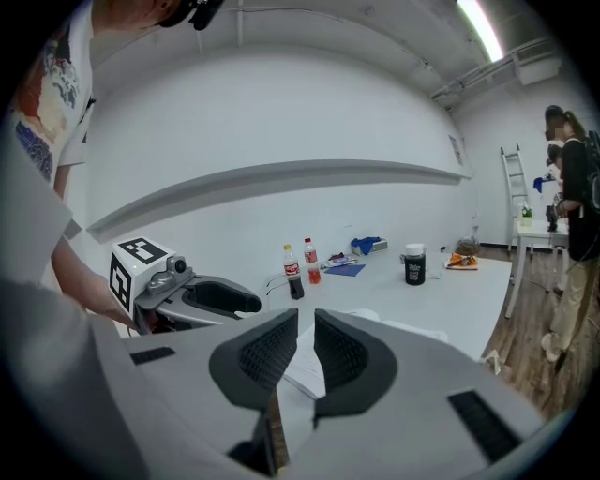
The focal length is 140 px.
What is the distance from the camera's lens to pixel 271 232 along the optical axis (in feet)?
3.40

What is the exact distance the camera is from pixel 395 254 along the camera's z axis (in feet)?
2.93

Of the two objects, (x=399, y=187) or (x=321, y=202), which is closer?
(x=321, y=202)

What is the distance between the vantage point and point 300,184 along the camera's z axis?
1.07m

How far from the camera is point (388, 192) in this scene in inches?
50.12

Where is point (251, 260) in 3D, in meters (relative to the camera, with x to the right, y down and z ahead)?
(-0.365, 0.149, 1.012)

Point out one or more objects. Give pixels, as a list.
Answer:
- book (300, 372)

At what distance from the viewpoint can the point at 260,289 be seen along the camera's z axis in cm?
103.2

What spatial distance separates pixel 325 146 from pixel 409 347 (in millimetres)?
1174

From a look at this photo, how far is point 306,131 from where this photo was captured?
0.90 metres

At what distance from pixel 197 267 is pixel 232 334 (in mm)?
1149

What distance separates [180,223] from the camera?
0.88m

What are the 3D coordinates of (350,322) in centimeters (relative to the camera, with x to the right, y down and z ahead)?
(3.1, 5.3, 8.1)

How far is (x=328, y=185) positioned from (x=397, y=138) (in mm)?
988

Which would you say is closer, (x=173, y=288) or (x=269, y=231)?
(x=173, y=288)

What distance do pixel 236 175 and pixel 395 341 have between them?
110.9 centimetres

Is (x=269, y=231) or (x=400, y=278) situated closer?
(x=400, y=278)

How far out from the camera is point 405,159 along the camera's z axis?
3.741 feet
